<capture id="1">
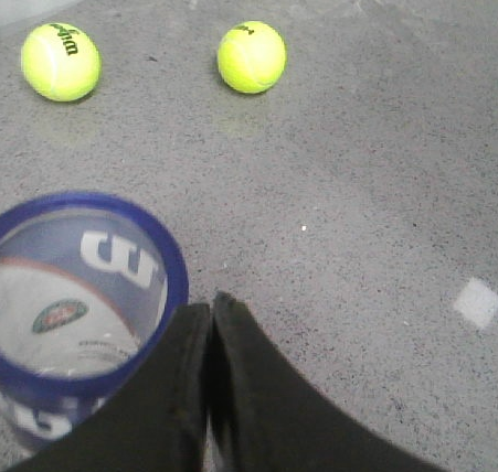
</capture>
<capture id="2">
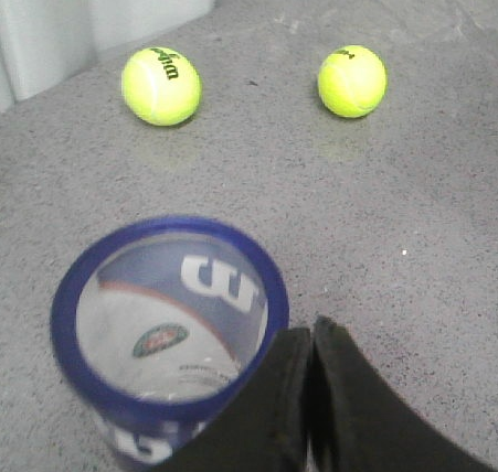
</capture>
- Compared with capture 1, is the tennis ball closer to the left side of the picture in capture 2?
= no
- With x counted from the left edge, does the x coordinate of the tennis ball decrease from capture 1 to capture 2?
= no
